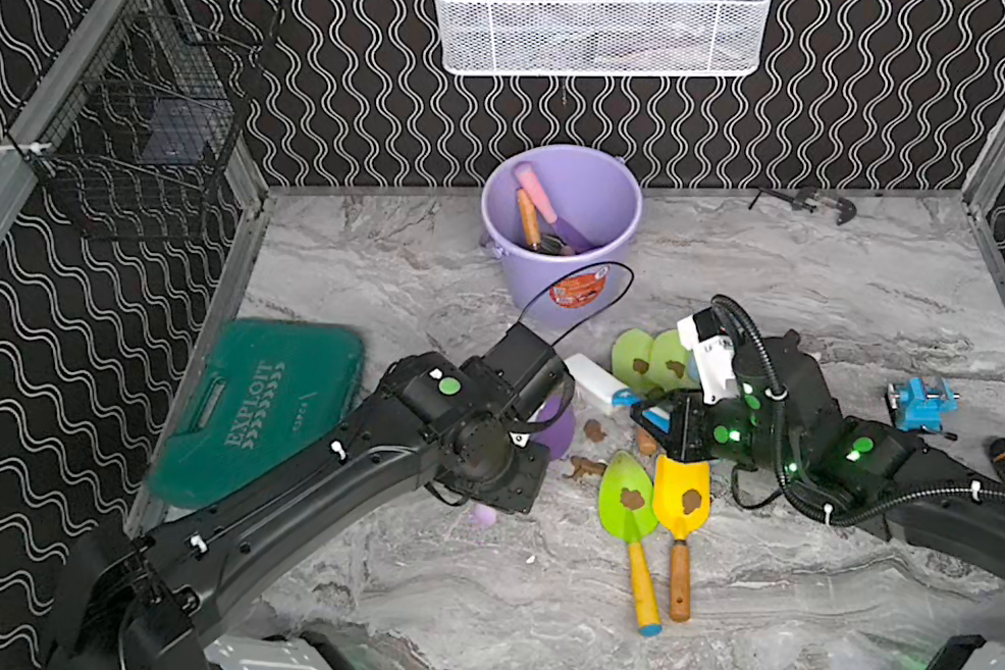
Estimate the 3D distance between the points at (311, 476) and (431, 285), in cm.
64.5
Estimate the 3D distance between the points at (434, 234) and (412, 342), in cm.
19.8
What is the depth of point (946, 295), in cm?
111.0
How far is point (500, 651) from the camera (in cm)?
81.0
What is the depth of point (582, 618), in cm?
82.5
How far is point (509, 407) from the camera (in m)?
0.61
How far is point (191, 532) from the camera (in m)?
0.44
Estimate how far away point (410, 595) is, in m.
0.85
